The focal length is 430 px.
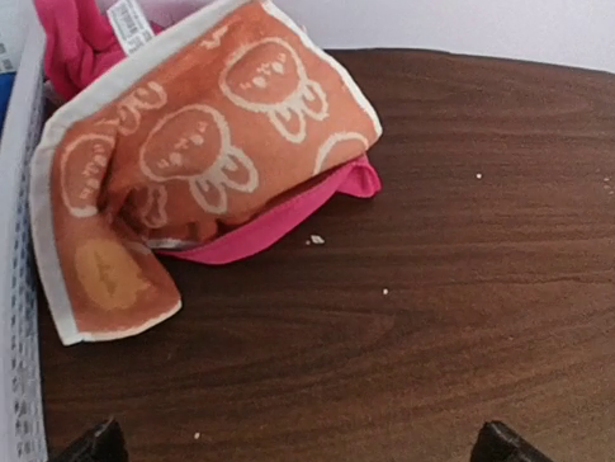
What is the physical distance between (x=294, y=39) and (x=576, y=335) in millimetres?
277

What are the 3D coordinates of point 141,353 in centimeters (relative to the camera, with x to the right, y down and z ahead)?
(-9.9, 7.3, 23.5)

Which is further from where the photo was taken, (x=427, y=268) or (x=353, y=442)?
(x=427, y=268)

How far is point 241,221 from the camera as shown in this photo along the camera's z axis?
0.257 metres

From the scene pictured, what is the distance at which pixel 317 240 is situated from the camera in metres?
0.275

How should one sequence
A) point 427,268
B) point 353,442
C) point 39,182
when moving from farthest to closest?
1. point 427,268
2. point 353,442
3. point 39,182

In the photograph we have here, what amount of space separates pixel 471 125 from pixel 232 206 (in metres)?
0.218

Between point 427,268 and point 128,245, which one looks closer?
point 128,245

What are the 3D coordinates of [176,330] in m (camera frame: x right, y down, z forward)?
(-0.078, 0.060, 0.243)

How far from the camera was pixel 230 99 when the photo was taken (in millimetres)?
212

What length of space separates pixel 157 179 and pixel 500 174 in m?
0.251

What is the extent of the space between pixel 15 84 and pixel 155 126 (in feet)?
0.274

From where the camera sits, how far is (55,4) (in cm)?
18.9

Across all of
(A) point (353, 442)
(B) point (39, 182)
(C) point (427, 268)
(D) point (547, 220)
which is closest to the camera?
(B) point (39, 182)

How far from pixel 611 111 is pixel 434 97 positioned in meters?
0.221

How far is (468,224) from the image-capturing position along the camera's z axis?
0.291 m

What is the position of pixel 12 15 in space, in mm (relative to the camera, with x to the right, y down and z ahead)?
(-199, -146, 215)

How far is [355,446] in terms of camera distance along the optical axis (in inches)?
8.88

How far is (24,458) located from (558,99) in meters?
0.495

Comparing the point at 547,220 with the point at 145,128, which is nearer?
the point at 145,128

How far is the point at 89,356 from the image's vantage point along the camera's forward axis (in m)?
0.231

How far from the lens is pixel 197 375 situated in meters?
0.234

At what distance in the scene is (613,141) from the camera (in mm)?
346
